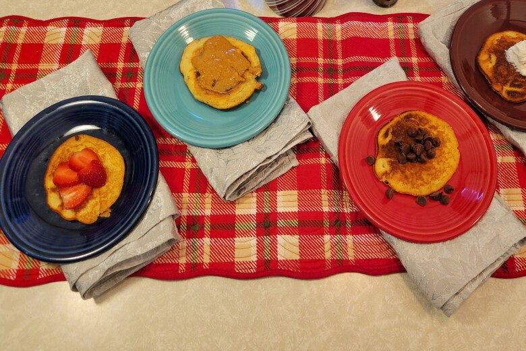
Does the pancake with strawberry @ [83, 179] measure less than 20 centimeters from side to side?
yes

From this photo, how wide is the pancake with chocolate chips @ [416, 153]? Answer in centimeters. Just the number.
10.2

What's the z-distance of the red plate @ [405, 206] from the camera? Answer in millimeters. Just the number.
491

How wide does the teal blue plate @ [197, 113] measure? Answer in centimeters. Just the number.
18.0

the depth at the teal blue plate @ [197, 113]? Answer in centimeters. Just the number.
52.2

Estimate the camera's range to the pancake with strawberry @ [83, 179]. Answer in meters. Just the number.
0.479

